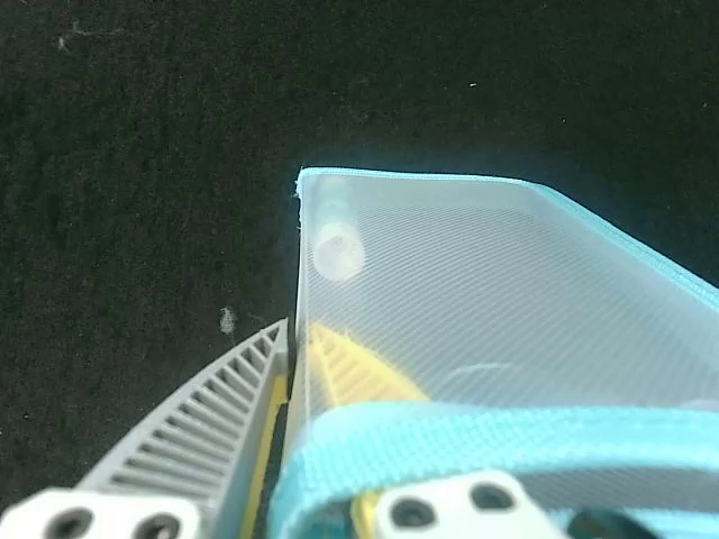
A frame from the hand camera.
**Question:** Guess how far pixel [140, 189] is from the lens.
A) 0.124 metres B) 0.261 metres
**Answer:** B)

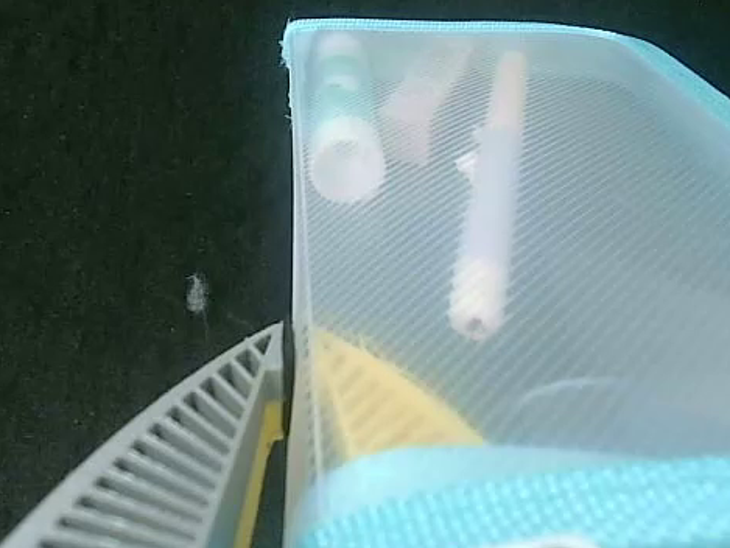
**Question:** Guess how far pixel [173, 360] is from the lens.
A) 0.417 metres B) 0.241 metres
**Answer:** B)

